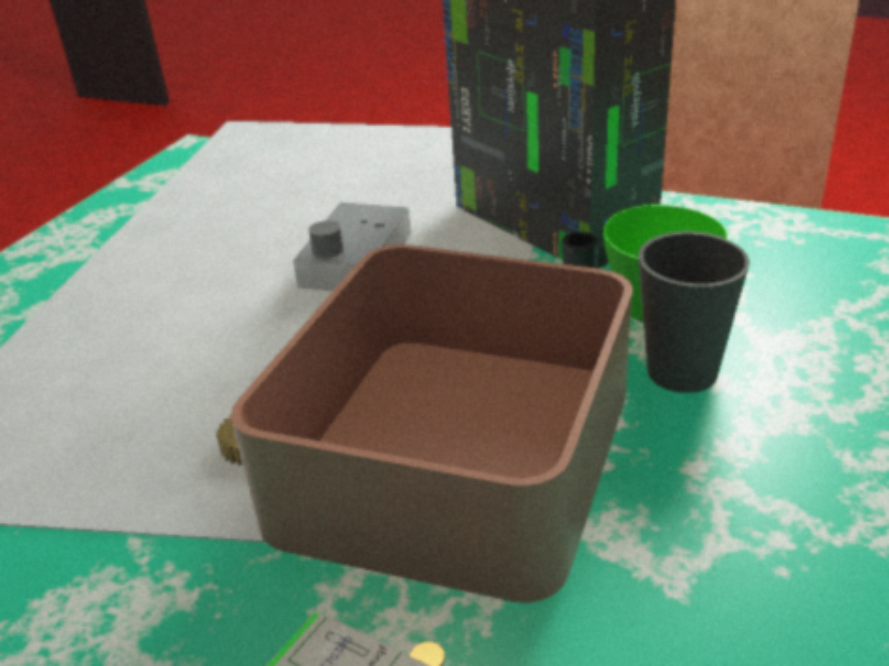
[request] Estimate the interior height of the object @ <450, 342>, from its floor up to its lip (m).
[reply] about 0.08 m
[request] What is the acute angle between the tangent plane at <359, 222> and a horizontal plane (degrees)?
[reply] about 0 deg
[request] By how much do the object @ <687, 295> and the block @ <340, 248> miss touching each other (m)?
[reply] about 0.24 m
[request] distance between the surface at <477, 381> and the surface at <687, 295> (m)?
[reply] about 0.17 m
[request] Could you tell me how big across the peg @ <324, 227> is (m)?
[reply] about 0.03 m
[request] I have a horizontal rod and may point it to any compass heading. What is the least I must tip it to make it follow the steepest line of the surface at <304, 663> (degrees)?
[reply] about 0 deg
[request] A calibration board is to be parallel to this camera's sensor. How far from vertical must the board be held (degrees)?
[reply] about 34 deg
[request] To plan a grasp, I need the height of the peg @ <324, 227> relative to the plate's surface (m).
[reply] about 0.02 m
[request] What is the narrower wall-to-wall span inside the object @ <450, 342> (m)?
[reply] about 0.18 m
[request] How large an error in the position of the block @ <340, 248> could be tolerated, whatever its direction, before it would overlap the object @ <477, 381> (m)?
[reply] about 0.08 m
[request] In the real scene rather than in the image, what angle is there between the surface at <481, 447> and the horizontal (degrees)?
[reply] about 0 deg
